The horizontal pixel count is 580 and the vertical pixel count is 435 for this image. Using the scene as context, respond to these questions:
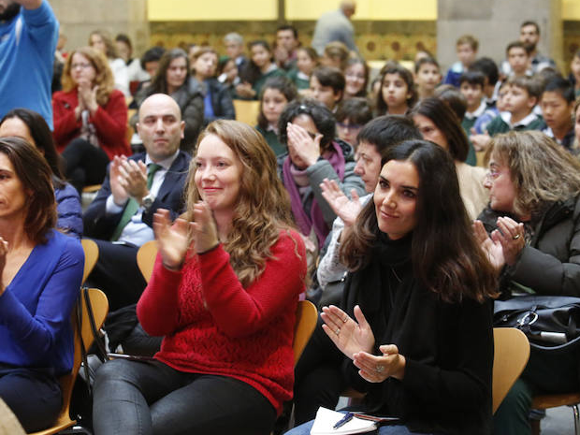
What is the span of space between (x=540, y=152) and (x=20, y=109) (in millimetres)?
2189

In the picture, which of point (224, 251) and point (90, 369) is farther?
point (90, 369)

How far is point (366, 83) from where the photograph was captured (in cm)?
841

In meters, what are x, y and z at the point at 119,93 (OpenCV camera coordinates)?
(-1.18, -0.86, 6.95)

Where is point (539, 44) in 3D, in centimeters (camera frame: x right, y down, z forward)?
(284, -197, 1171)

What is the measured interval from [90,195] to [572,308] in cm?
377

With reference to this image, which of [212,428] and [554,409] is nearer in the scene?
[212,428]

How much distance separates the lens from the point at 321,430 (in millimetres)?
2558

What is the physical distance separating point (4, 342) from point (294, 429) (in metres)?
0.95

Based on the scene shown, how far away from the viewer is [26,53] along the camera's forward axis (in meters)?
5.07

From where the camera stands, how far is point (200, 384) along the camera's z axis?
9.46 feet

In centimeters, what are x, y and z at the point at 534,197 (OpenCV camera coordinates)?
(85, -7, 355)

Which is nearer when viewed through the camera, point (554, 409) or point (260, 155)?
point (260, 155)

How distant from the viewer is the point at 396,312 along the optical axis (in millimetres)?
2690

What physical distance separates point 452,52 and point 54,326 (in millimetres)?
9694

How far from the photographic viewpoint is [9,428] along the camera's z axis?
3.40ft

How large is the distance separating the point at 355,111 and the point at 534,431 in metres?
2.59

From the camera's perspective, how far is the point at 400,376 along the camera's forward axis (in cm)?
251

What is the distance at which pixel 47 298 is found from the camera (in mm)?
3028

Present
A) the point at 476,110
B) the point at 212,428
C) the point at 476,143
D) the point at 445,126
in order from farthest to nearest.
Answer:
the point at 476,110, the point at 476,143, the point at 445,126, the point at 212,428

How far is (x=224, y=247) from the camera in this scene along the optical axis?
307 cm

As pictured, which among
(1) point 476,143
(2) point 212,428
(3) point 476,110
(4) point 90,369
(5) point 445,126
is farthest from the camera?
(3) point 476,110

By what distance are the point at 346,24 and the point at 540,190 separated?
28.6 ft
